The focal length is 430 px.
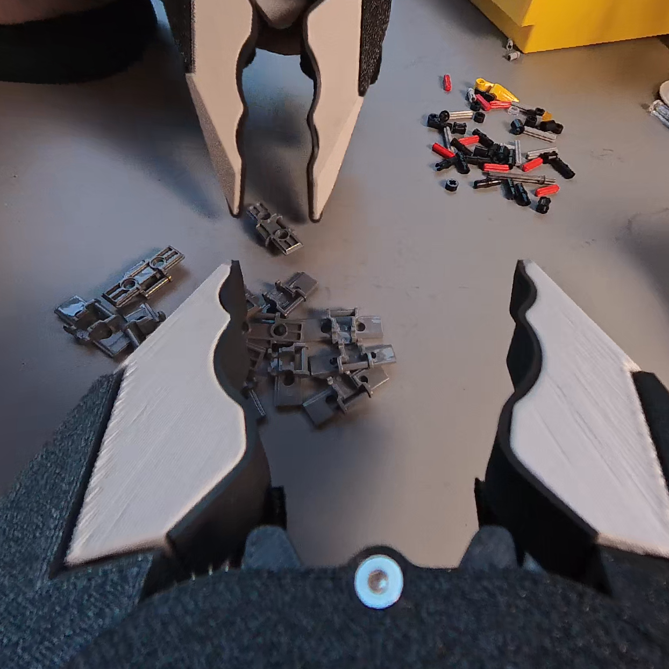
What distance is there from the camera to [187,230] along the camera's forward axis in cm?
23.5

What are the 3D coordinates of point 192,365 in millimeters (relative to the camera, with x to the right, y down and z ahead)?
(-28, 6, 93)

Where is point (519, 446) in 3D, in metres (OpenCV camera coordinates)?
(0.032, 0.018, 0.071)

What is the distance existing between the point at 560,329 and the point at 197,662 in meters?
0.09

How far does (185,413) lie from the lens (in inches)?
3.29

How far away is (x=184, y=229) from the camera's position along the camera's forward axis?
0.770 feet

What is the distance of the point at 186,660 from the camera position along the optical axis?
5.0 centimetres

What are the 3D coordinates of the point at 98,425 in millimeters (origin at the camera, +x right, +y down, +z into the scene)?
(-40, 15, 83)

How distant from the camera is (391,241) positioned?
23.3cm

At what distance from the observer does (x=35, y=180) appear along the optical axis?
0.25m

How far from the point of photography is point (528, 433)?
7.3 cm

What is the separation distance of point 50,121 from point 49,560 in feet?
0.96

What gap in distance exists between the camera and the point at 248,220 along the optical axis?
238 millimetres

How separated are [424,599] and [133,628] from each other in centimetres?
3.2

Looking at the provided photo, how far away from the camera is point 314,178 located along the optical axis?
0.21 m
